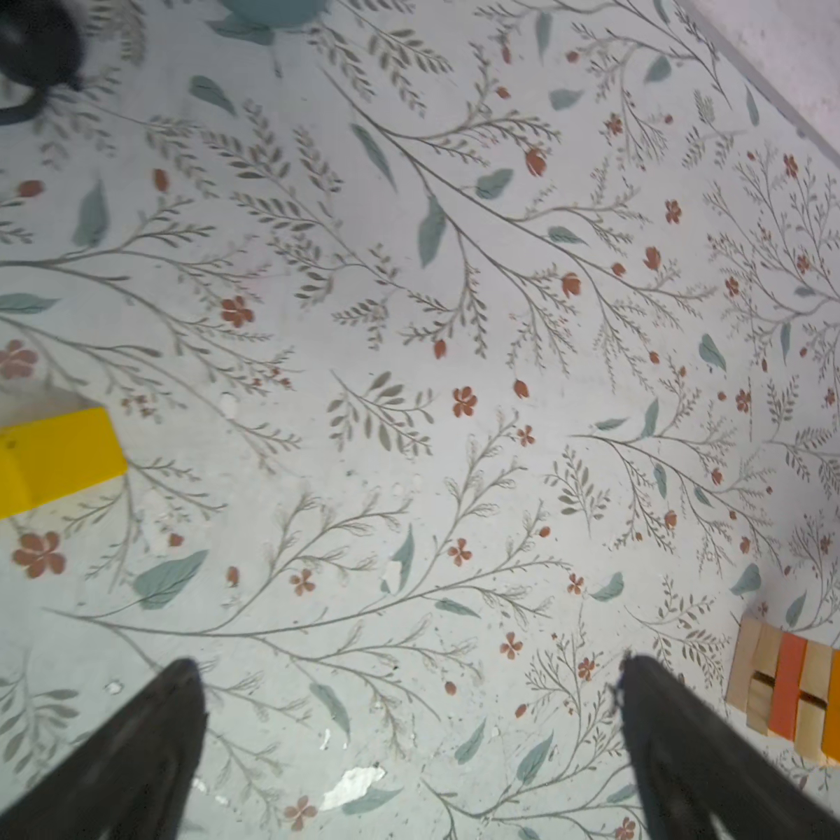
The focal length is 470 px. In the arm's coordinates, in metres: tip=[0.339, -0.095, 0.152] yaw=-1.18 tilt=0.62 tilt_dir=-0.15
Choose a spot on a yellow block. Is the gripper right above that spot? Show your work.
Yellow block: at (35, 462)
Going straight down, the gripper lands at: (309, 543)
Error right in the image ≈ -0.104 m
Error up in the image ≈ 0.041 m
Image right, in the arm's axes = (cos(yaw), sin(yaw)) = (cos(-1.18), sin(-1.18)) = (0.381, -0.925)
Image up, in the arm's axes = (-sin(yaw), cos(yaw)) = (0.925, 0.381)
Move = error right × image right + error up × image up = -0.104 × (0.381, -0.925) + 0.041 × (0.925, 0.381) = (-0.002, 0.112) m
Target = tip + move = (0.339, -0.095) + (-0.002, 0.112) = (0.337, 0.017) m
Length of the move = √((-0.002)² + 0.112²) = 0.112 m
Lined up (within 0.02 m)? 0.112 ≥ 0.02, so no
